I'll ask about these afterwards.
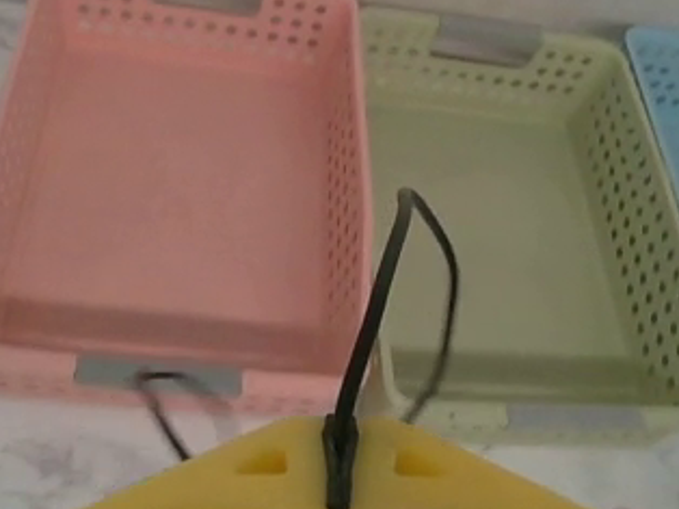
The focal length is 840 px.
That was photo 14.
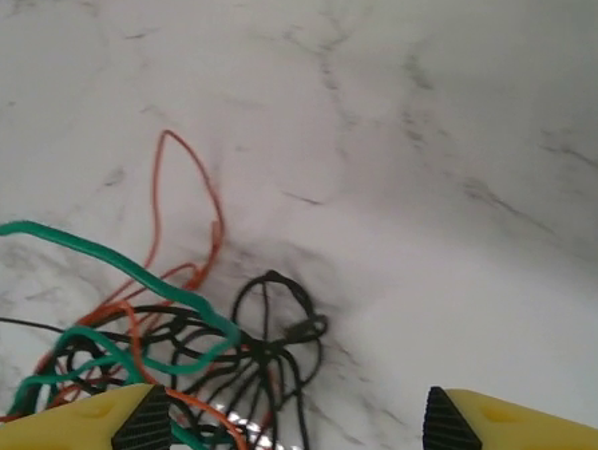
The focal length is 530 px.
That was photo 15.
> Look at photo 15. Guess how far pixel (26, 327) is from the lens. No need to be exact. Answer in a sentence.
From the look of it, pixel (26, 327) is 11 in from the camera.
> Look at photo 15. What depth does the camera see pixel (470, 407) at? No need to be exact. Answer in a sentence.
Seen from the camera, pixel (470, 407) lies at a depth of 3 in.
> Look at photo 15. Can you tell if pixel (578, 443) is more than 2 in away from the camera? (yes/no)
yes
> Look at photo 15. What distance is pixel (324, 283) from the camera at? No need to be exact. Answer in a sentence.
Pixel (324, 283) is at a depth of 8 in.
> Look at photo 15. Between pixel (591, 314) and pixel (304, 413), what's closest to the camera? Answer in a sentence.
In the comparison between pixel (591, 314) and pixel (304, 413), the closer to the camera is pixel (591, 314).
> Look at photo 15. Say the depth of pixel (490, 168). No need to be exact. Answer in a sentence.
The range from the camera to pixel (490, 168) is 7 in.
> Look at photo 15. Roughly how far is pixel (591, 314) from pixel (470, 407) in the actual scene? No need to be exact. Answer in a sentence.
The Euclidean distance from pixel (591, 314) to pixel (470, 407) measures 4 in.
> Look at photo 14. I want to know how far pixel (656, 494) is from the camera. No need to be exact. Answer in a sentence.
The camera sees pixel (656, 494) at a depth of 21 in.
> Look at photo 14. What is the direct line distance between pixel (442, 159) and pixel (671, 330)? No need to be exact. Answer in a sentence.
From pixel (442, 159) to pixel (671, 330) it is 8 in.
